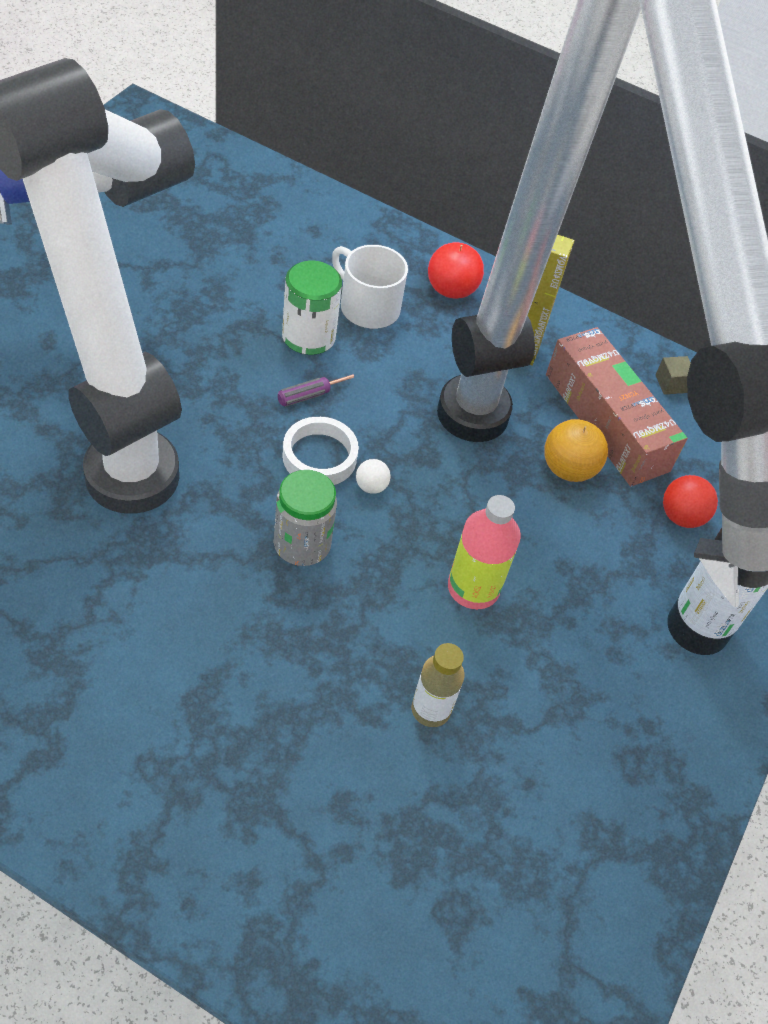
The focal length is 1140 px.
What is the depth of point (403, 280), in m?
1.562
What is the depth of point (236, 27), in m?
2.006
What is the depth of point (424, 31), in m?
1.817
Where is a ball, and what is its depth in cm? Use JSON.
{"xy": [373, 476], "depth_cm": 140.4}
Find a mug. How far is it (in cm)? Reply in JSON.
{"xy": [374, 272], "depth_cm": 163.2}
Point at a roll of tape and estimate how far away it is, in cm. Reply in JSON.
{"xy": [323, 429], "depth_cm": 147.5}
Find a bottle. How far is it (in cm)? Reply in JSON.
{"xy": [439, 686], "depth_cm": 118.6}
